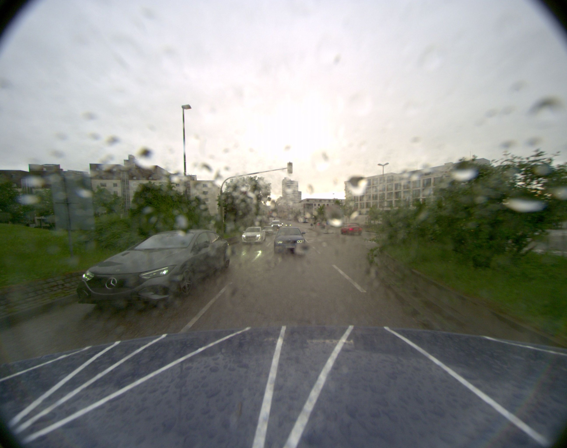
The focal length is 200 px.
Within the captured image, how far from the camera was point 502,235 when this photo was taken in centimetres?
337

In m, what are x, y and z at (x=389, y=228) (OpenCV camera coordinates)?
(4.15, 0.07, 7.89)

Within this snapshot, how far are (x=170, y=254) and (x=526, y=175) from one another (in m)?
7.14

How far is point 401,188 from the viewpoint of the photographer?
247 feet

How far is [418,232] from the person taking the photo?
23.7 feet

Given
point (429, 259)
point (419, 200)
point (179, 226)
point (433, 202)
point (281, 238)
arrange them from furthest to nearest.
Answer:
point (179, 226) > point (281, 238) > point (419, 200) > point (429, 259) > point (433, 202)

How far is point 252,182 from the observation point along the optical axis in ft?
106

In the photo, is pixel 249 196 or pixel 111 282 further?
pixel 249 196

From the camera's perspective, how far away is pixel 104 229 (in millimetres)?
8797

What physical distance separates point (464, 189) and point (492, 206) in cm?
83

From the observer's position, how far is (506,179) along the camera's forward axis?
134 inches

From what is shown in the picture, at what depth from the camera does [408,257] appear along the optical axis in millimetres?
4834

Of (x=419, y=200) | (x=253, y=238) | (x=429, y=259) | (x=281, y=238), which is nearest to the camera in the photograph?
(x=429, y=259)

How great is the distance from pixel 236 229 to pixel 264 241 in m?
9.78

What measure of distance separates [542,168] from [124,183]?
3744 inches

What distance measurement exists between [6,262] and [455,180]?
12.4m

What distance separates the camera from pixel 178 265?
4374 millimetres

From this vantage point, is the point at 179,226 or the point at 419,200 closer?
the point at 419,200

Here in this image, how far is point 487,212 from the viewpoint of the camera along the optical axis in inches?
128

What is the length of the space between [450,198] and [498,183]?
0.73 m

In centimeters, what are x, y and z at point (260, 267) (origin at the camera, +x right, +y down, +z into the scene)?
(-96, 164, 798)

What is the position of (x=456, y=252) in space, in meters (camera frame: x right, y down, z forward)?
(3.54, 0.53, 4.10)

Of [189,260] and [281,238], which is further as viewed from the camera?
[281,238]
